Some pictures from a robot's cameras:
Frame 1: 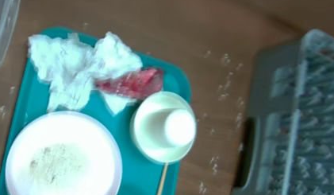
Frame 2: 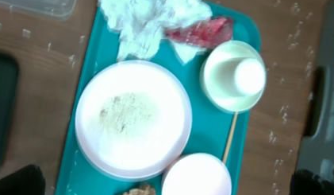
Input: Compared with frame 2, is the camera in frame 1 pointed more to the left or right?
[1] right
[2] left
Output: 1
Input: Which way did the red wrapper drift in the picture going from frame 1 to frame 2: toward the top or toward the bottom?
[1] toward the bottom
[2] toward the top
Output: 2
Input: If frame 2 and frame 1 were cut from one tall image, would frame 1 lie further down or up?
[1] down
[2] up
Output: 2
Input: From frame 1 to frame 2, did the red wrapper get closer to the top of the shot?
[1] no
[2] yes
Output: 2
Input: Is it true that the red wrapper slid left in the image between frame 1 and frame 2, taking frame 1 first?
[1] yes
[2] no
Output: 2
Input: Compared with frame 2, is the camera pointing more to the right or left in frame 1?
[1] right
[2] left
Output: 1
